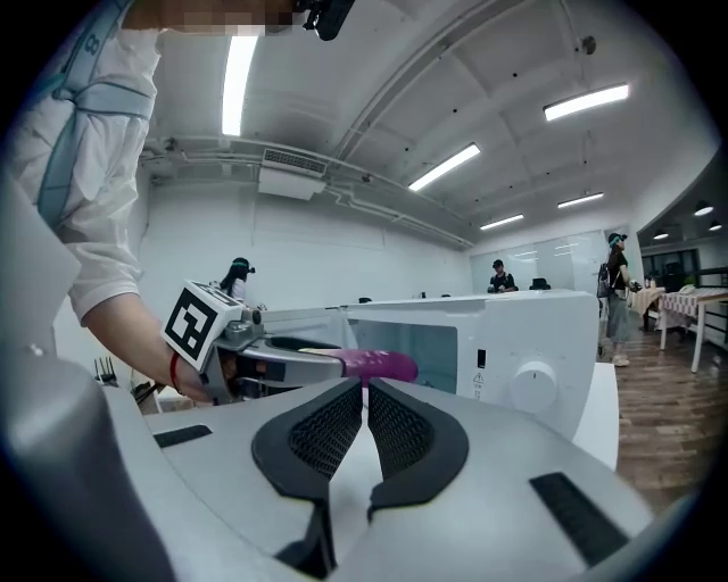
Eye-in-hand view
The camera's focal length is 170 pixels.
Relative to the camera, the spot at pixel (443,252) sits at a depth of 15.6 ft.
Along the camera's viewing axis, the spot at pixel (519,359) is 0.4 ft out.
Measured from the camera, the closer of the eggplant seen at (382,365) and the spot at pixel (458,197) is the eggplant seen at (382,365).
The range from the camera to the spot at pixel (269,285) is 7.9 ft.
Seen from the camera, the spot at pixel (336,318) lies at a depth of 1.3 ft.
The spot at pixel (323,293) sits 9.4 ft from the camera.
